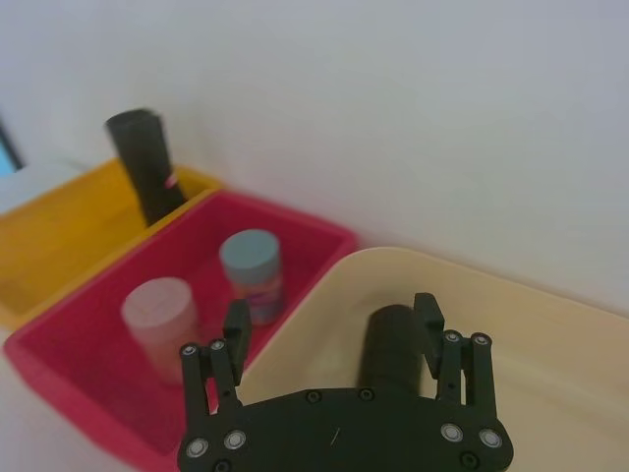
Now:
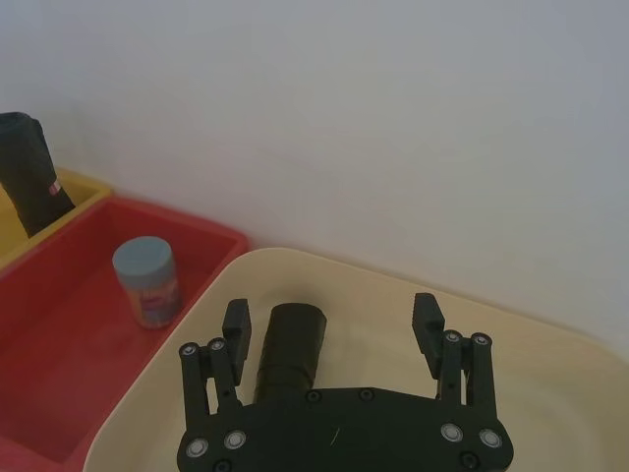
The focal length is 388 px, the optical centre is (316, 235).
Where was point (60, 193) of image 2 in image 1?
[175, 186]
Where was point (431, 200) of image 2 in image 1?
[595, 190]
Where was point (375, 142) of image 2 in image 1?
[521, 118]
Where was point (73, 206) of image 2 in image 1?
[186, 199]
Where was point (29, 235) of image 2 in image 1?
[147, 226]
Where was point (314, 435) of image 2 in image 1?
on the gripper
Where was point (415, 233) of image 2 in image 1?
[566, 233]
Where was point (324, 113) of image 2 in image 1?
[456, 88]
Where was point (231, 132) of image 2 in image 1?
[344, 117]
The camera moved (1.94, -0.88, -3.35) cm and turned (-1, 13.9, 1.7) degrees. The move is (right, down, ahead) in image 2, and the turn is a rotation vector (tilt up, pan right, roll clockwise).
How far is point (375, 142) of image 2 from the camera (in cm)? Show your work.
Match in image 1: (521, 118)
Lens distortion: small
Corrected for the turn = (521, 118) rotated by (1, -13.9, -1.7) degrees = (410, 117)
Parallax in x = 410 - 375 = 35 px
Pixels from centre = 410 - 316 = 94 px
Depth = (focal length * move right - pixels from centre * move ahead) / parallax = (388 * 1.94 - 94 * (-3.35)) / 35 = (752.72 - (-314.9)) / 35 = 1067.62 / 35 = 30.5 cm
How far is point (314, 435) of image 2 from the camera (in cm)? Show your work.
Match in image 1: it moves with the camera, so can't triangulate
Estimated depth ≈ 10.3 cm
